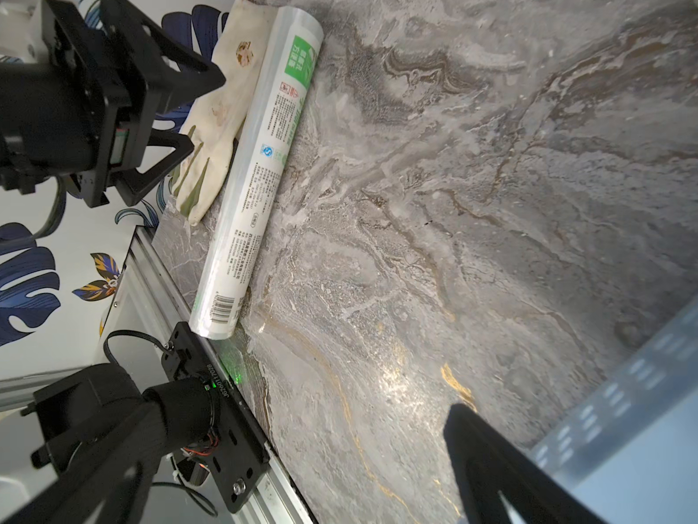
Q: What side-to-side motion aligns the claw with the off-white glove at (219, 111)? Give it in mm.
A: left 120 mm
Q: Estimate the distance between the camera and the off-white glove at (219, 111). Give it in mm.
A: 385 mm
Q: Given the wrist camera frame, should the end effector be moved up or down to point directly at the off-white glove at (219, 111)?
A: up
